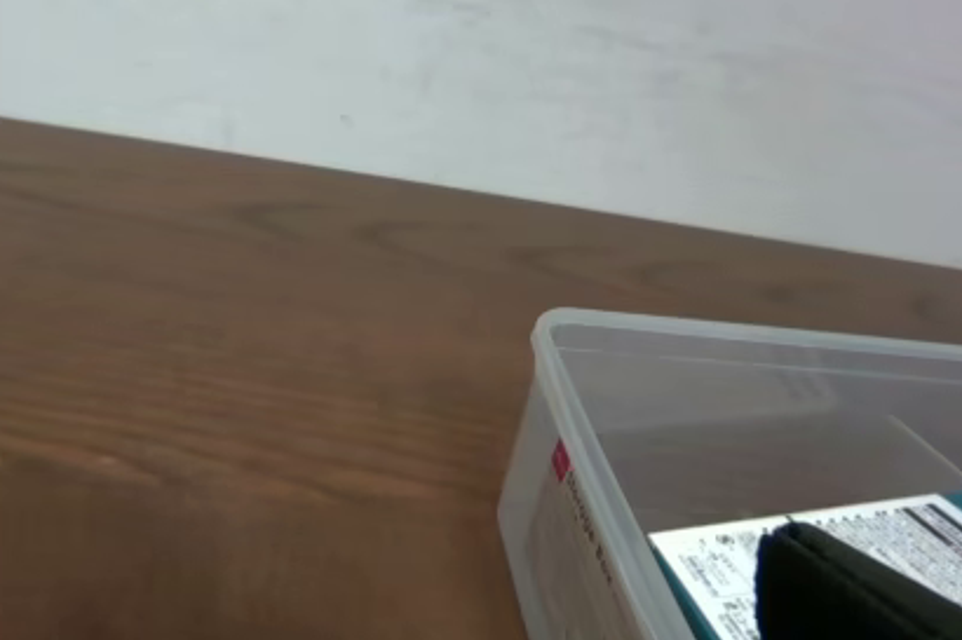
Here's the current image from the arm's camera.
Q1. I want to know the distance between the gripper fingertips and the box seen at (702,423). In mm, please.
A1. 275

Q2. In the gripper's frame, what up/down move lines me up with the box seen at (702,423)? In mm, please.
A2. down: 123

